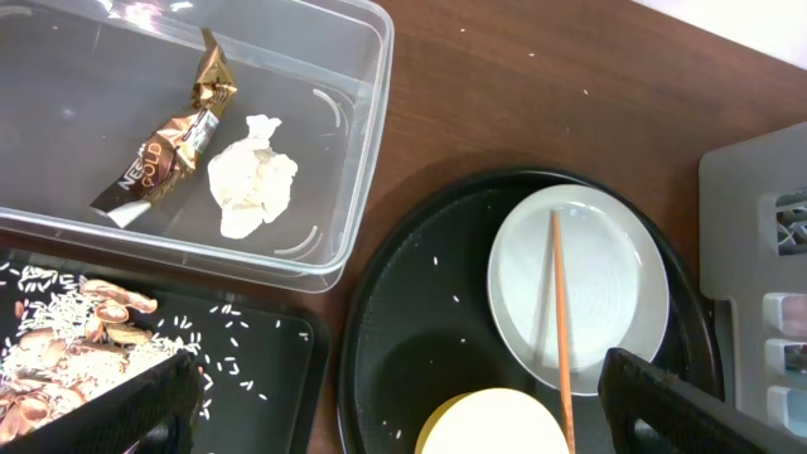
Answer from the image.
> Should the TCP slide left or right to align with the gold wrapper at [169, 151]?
Left.
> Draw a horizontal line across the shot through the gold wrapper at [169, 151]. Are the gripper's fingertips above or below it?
Below.
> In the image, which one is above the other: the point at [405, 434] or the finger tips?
The finger tips.
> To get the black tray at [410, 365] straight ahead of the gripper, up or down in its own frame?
Down.
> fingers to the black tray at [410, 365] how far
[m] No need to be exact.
0.25 metres.
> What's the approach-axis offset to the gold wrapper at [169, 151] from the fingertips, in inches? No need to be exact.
9 inches.
